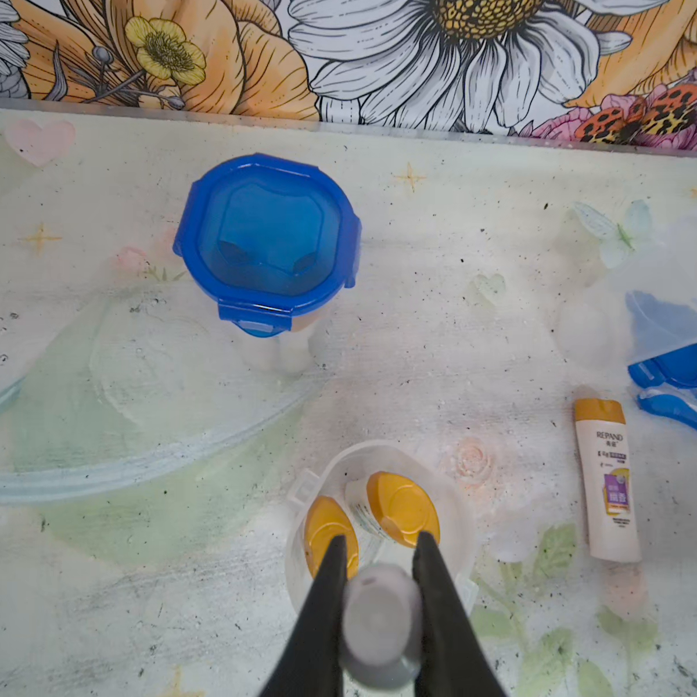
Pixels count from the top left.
The blue lid measures 9 centimetres across.
Comparing how far the small white toothpaste tube and the blue lid are from the camera, the nearer is the small white toothpaste tube.
